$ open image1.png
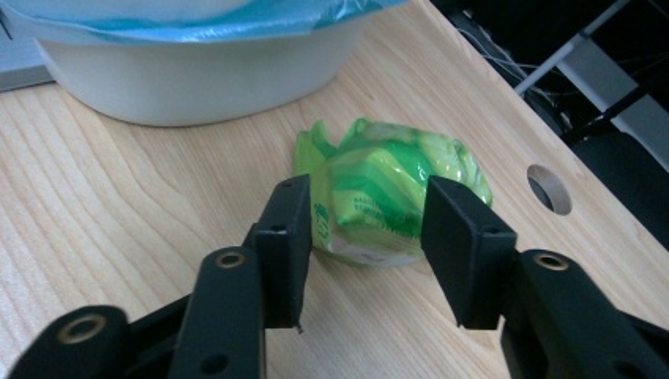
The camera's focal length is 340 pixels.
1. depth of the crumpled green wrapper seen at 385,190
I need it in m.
0.114 m
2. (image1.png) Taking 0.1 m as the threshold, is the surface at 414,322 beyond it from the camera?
yep
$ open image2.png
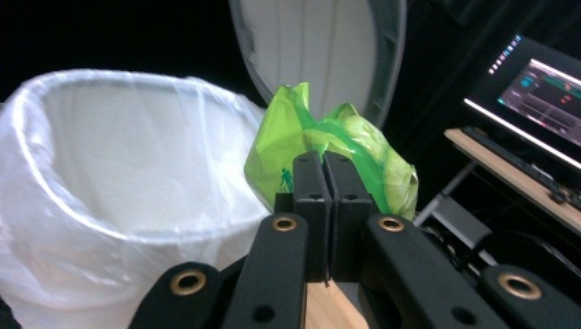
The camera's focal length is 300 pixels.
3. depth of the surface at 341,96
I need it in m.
0.231 m
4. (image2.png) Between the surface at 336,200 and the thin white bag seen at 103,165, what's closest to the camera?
the surface at 336,200
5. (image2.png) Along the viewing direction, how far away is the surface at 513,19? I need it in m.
1.561 m
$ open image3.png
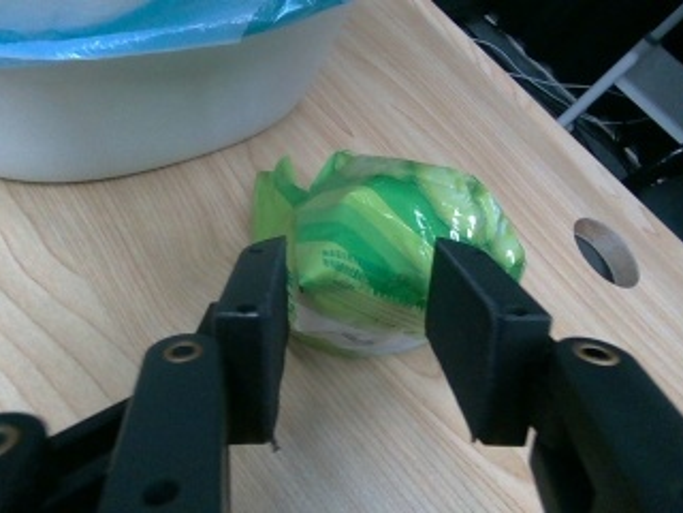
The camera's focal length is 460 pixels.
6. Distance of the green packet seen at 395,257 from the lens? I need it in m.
0.116 m
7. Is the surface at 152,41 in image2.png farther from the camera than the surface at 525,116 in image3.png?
yep
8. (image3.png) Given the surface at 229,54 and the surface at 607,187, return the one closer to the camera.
the surface at 229,54
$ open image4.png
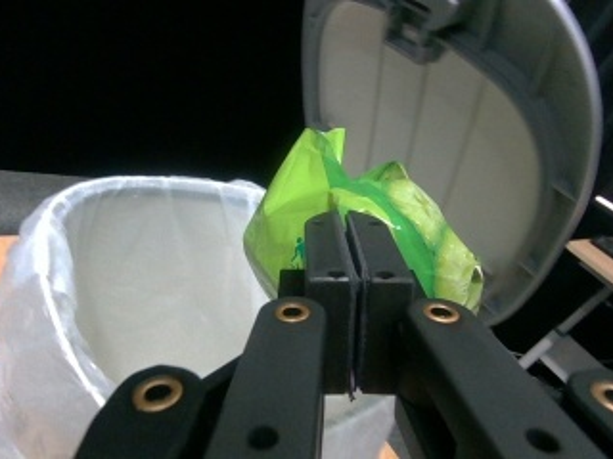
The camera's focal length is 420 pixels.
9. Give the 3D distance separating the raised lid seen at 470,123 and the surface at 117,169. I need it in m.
1.390 m
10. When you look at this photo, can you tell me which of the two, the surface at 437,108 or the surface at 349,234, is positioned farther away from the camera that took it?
the surface at 437,108
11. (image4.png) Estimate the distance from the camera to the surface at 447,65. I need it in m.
0.196 m
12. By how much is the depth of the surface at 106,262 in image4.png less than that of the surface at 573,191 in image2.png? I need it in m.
0.978 m
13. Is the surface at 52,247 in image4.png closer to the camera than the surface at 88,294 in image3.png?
nope
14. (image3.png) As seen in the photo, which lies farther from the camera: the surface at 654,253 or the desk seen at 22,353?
the surface at 654,253
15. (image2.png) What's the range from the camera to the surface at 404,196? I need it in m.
0.121 m
